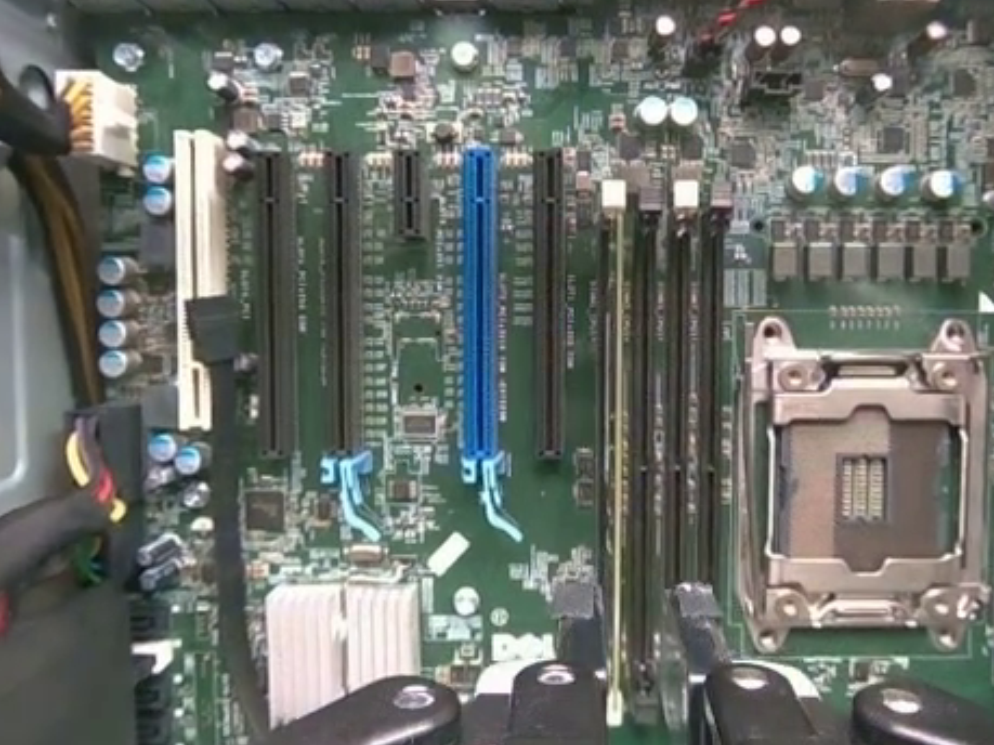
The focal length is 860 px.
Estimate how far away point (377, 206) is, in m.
0.256
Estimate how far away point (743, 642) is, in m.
0.263
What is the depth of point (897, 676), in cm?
26.5
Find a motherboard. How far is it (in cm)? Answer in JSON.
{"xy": [626, 299], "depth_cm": 25.6}
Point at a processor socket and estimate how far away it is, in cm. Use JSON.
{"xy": [862, 445], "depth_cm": 25.8}
